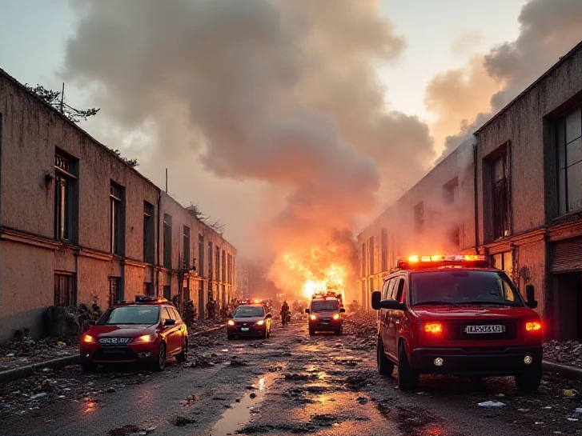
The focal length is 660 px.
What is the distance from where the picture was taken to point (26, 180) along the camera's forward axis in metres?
20.1

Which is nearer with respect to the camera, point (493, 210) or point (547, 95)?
point (547, 95)

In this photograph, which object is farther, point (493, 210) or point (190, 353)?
point (493, 210)

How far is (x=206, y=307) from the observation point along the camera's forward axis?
163 ft

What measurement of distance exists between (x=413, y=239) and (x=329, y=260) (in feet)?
87.6

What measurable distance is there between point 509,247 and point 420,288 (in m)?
13.5

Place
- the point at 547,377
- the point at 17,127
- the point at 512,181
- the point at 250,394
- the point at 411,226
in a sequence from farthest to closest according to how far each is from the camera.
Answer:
the point at 411,226 > the point at 512,181 > the point at 17,127 > the point at 547,377 > the point at 250,394

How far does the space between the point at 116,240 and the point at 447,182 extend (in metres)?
16.1

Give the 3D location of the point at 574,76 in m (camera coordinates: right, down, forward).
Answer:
(7.78, -3.89, 18.39)

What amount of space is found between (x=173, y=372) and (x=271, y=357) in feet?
14.5

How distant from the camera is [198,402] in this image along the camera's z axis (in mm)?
9593

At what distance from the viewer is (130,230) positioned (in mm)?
32101

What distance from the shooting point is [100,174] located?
2793 cm

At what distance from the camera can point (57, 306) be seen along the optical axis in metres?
21.5

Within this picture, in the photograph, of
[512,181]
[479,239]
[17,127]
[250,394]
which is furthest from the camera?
[479,239]

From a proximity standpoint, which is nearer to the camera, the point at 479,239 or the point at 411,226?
the point at 479,239

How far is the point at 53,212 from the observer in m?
22.3

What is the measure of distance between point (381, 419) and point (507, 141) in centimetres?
1803

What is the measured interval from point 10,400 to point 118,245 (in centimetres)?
2117

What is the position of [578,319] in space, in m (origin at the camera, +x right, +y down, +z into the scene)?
(8.55, 3.03, 19.87)

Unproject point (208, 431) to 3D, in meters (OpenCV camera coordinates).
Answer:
(-0.92, 2.38, 7.37)

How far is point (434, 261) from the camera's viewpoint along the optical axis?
13.1 m

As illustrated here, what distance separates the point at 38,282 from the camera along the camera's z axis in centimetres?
2079
